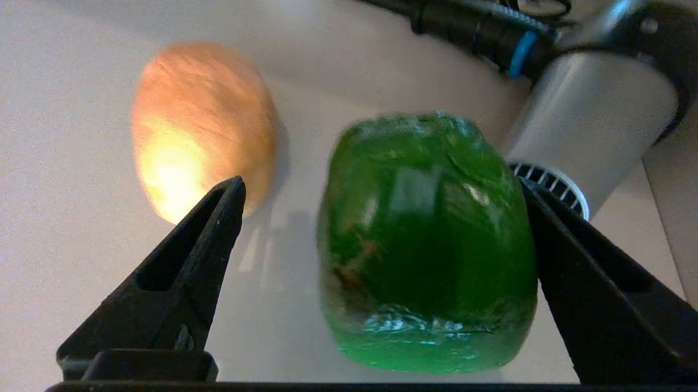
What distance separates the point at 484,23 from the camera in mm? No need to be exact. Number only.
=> 240
